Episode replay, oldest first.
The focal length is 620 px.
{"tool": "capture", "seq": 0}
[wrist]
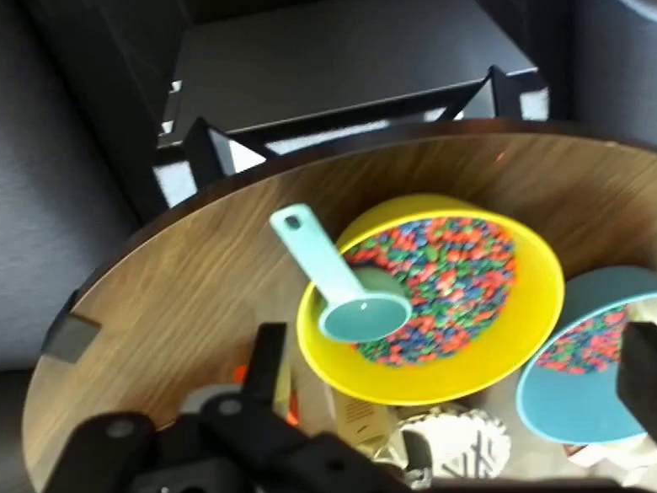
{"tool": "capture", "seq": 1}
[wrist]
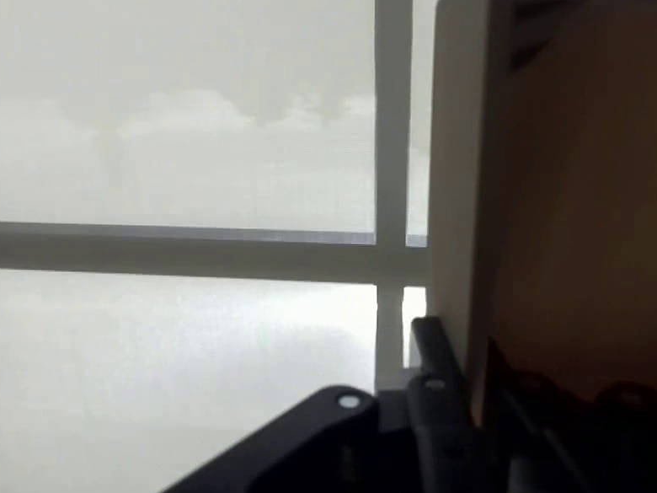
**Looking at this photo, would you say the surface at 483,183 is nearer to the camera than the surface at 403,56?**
yes

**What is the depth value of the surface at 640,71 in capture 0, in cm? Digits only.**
111.1

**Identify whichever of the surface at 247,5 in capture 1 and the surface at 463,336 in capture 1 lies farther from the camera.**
surface at 247,5 in capture 1

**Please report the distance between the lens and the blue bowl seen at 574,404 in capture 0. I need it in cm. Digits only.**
56.1

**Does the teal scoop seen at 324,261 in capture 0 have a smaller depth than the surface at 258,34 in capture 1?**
yes

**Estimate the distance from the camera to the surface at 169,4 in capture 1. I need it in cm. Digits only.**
73.6

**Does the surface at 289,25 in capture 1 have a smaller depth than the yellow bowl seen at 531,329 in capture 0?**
no

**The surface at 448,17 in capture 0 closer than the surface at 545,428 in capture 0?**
no

